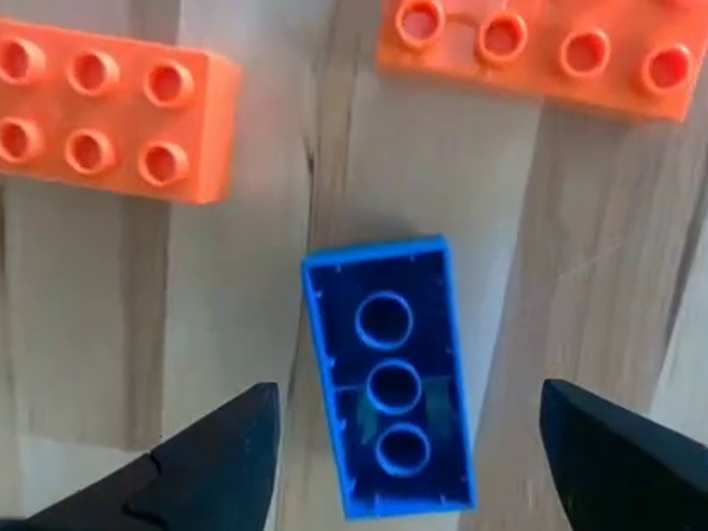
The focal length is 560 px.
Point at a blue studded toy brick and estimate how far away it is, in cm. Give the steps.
Location: (377, 287)
Endpoints: (374, 245), (403, 513)
Span in pixels = sqrt((403 - 374)^2 + (513 - 245)^2) = 270 px
Real span ≈ 6.1 cm
Distance from the camera = focal length * real span / span in pixels = 560 * 6.1 / 270 = 12.7 cm
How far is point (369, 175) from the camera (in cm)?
13.7
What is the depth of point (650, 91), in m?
0.108
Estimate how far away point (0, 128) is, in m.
0.117
